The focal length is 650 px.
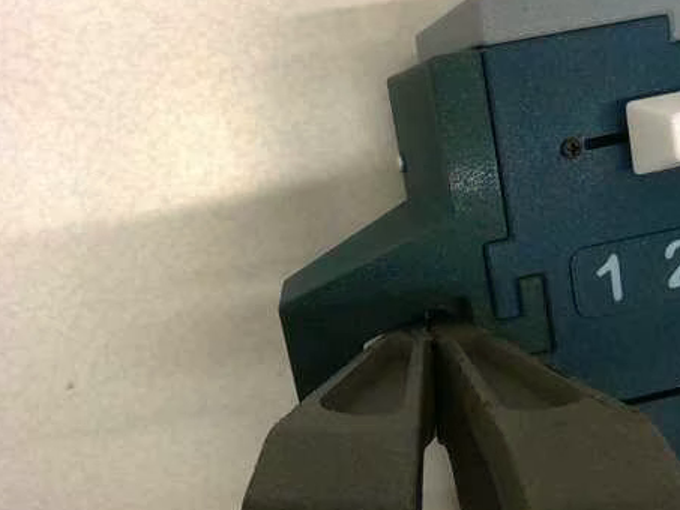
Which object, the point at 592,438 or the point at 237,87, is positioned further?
the point at 237,87

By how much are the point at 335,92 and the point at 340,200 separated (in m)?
0.032

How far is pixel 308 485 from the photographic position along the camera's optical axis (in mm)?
74

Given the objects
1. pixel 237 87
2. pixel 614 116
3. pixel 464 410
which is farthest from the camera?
pixel 237 87

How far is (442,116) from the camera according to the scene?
12.7cm

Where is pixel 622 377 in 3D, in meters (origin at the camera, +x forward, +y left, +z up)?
(0.142, -0.063, -0.027)

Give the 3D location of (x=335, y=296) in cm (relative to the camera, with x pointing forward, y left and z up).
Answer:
(13.6, 0.1, -0.8)

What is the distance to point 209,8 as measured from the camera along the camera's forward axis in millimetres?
179

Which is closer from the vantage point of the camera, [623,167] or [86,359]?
[623,167]

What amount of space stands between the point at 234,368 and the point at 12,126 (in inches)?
3.69

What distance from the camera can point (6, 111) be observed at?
18.3 cm

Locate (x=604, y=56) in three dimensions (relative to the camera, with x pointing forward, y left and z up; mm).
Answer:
(125, -53, 40)

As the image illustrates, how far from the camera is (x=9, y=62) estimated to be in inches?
7.10

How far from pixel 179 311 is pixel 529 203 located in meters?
0.114

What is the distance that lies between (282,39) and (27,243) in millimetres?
94

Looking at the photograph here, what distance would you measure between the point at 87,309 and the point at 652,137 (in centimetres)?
16.0

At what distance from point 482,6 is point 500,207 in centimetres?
4.0

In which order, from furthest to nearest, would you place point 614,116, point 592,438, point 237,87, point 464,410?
1. point 237,87
2. point 614,116
3. point 464,410
4. point 592,438

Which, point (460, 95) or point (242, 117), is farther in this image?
point (242, 117)

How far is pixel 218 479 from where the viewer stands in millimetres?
213

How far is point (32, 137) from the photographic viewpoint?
0.185 meters

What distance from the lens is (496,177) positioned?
0.130 metres

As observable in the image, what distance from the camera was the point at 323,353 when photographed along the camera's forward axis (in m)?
0.139
